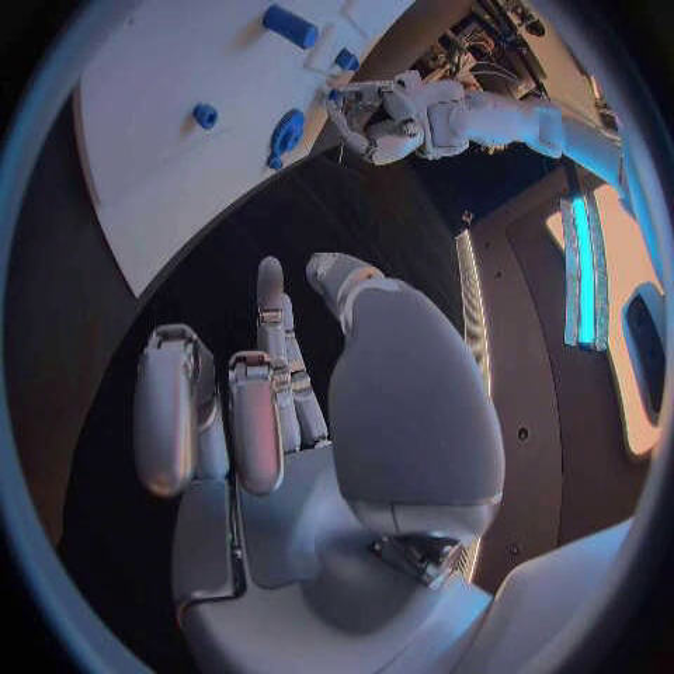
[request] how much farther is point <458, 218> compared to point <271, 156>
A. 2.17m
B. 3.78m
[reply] A
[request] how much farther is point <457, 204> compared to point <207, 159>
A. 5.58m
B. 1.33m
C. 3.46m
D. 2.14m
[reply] D
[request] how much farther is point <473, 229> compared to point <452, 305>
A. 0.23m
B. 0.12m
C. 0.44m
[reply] C
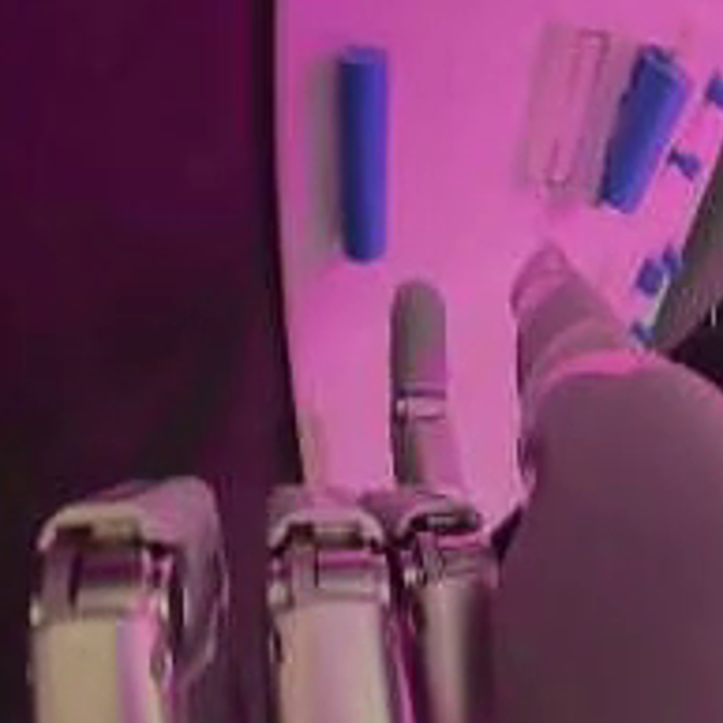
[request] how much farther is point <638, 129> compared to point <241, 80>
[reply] 0.07m
